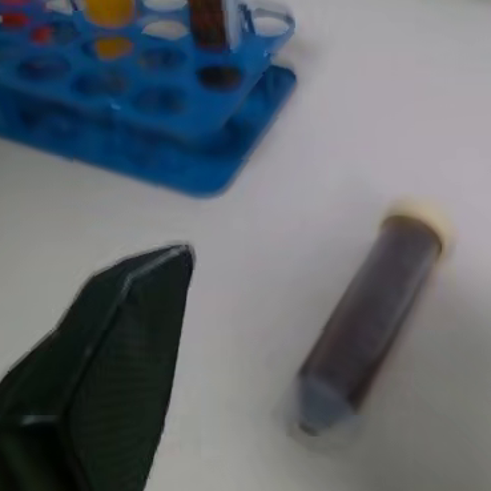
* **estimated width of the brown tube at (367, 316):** 2.6 centimetres
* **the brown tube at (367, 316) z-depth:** 20.2 centimetres
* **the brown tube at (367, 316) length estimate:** 10.3 centimetres
